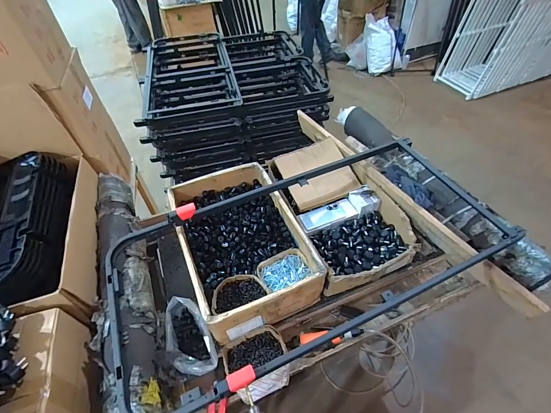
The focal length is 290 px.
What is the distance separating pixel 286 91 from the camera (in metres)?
2.280

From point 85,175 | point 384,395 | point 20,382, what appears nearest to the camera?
point 20,382

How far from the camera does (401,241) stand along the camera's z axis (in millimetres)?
977

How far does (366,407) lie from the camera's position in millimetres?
1322

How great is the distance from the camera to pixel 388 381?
4.297 feet

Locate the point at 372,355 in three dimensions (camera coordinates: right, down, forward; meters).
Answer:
(0.472, 0.725, 1.421)

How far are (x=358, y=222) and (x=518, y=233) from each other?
446 millimetres

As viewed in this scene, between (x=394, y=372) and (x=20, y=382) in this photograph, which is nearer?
(x=20, y=382)

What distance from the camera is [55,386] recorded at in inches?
23.48

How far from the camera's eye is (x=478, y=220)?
900mm

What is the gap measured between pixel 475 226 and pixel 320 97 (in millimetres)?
1119

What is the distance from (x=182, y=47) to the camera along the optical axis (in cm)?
222.8

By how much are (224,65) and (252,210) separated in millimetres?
1270

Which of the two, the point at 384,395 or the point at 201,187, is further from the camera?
the point at 384,395

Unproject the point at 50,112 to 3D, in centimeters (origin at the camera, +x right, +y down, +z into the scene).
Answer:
(-67.7, -28.4, 87.9)

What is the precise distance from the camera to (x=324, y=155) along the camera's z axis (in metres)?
1.160

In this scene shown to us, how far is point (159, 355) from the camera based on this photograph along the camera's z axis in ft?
2.437

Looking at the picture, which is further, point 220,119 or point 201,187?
point 220,119

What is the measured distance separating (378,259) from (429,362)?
993mm

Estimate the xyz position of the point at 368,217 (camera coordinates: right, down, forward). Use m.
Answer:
(0.339, 0.038, 1.061)

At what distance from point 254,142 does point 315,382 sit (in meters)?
1.323

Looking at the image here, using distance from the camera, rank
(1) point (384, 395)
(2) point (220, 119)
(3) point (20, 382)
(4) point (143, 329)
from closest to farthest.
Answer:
(3) point (20, 382)
(4) point (143, 329)
(1) point (384, 395)
(2) point (220, 119)

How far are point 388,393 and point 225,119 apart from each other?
1.574m
